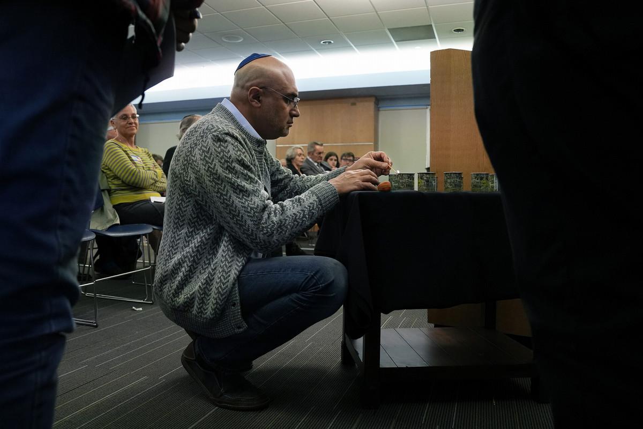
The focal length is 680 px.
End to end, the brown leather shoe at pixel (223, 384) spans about 0.3 m.
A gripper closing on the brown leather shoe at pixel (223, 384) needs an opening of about 0.1 m.
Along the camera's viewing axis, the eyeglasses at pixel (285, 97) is 2.0 m out.
